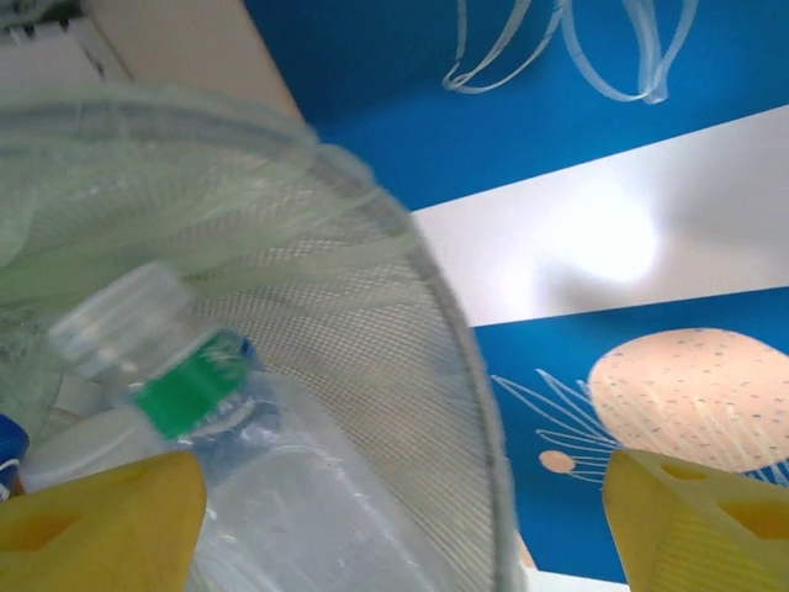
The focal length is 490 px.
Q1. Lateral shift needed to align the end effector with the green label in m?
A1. Left: 0.07 metres

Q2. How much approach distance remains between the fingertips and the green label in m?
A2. ~0.05 metres

